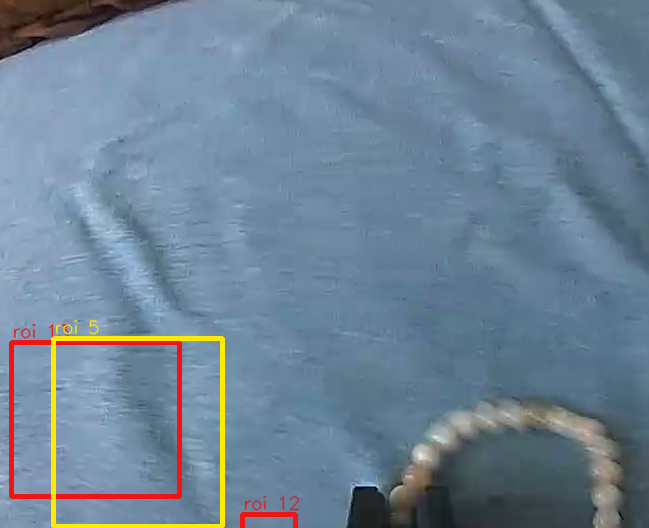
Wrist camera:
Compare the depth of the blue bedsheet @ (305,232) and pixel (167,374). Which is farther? Farther: the blue bedsheet @ (305,232)
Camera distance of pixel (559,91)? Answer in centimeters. Around 20.3 cm.
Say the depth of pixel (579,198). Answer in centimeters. I'd say 16.8 cm.
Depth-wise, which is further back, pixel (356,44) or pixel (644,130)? My answer is pixel (356,44).
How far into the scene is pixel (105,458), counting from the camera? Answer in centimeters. About 13.6 cm.
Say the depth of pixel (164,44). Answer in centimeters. Close to 27.1 cm.
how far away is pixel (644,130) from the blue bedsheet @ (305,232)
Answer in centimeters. It's about 11.8 cm.
